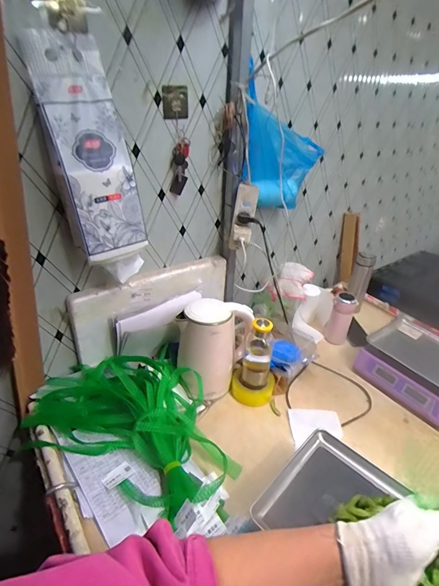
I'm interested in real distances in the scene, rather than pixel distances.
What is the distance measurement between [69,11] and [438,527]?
34.21 inches

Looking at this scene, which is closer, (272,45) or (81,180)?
(81,180)

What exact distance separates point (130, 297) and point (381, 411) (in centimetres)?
71.4

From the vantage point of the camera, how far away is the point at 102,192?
0.627 metres

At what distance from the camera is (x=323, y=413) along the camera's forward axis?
0.846 m

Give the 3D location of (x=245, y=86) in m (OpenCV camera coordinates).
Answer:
(0.058, -0.467, 0.762)

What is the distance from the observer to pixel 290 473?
0.601 metres

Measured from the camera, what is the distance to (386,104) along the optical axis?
1.204 m

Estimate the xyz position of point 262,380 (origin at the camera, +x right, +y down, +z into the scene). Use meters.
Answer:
(0.111, 0.226, 0.874)

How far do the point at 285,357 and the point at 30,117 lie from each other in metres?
0.777

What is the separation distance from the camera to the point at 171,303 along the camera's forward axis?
898mm

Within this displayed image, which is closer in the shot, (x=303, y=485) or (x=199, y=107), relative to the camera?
(x=303, y=485)

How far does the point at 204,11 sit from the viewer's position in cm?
69.7

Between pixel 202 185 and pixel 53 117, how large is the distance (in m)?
0.387

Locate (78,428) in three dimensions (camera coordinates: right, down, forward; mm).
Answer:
(-323, 310, 770)

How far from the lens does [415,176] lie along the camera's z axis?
5.222 ft

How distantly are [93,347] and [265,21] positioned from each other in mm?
878

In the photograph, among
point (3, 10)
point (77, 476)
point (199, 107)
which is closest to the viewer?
point (3, 10)

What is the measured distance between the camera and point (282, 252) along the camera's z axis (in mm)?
1201

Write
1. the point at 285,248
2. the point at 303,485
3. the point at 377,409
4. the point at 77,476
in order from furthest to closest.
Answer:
the point at 285,248, the point at 377,409, the point at 77,476, the point at 303,485

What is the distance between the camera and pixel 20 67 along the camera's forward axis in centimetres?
59.3

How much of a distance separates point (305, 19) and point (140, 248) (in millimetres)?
729
